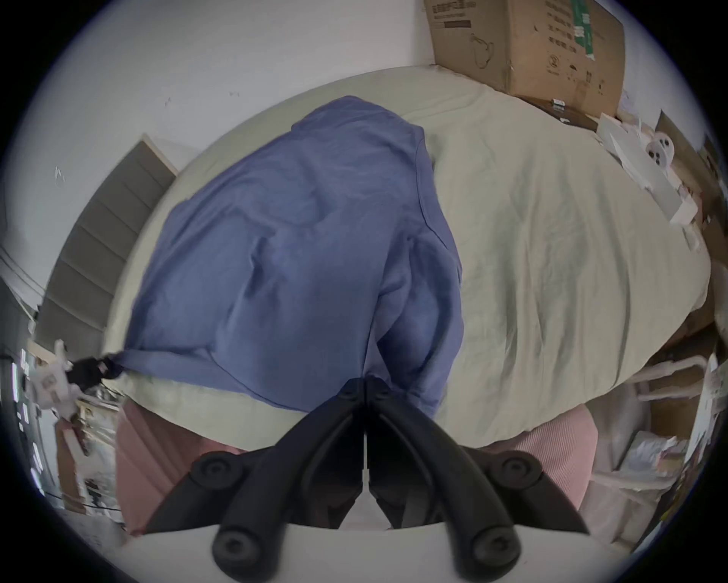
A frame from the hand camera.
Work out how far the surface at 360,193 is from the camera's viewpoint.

Roughly 21 cm from the viewpoint.

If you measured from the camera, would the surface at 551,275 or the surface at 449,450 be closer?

The surface at 449,450, I think.

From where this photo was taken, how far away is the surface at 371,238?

Close to 18 cm.

